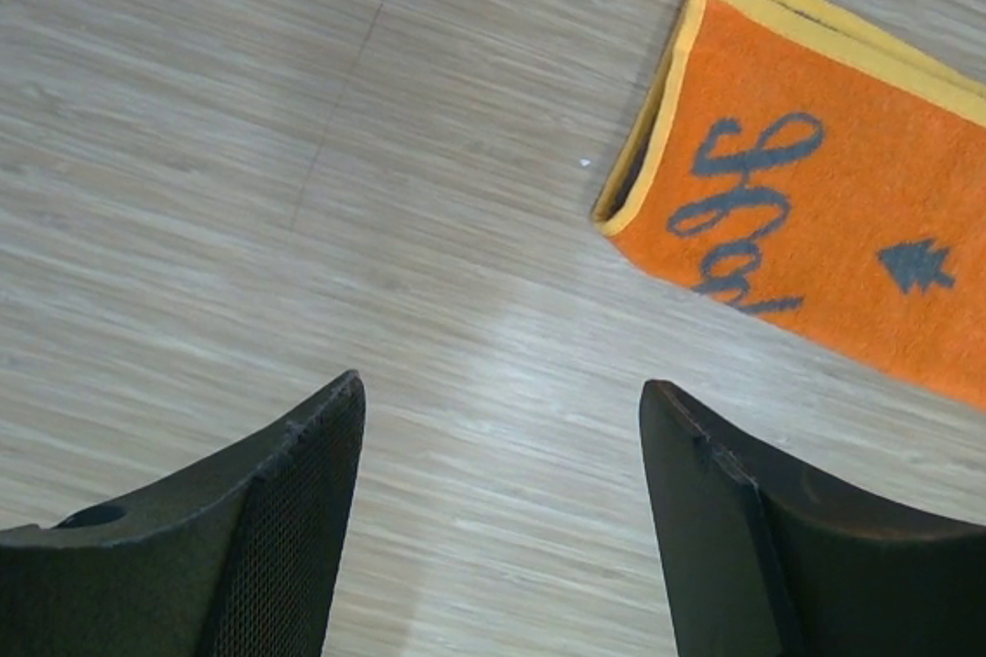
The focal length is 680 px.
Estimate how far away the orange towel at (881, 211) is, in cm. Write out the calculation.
Real span ~ 12.9 cm
Edges: (826, 344), (943, 65)
Span in pixels = sqrt((943 - 826)**2 + (344 - 65)**2) = 303 px
Distance = focal length * real span / span in pixels = 680 * 12.9 / 303 = 29.0 cm
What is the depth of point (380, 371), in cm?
31.1
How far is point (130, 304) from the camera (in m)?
0.301
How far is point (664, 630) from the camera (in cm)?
34.5
